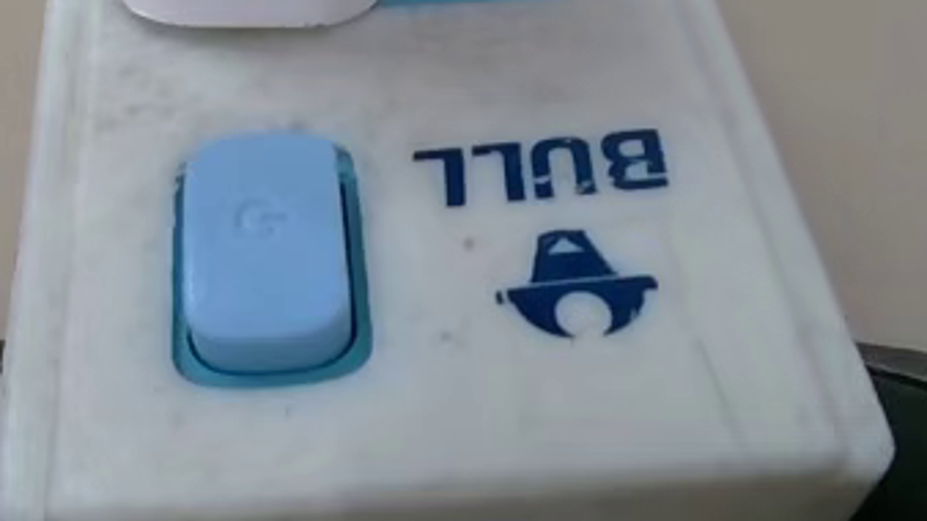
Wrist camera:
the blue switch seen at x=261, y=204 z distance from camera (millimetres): 73
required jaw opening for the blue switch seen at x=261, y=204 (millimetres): 11
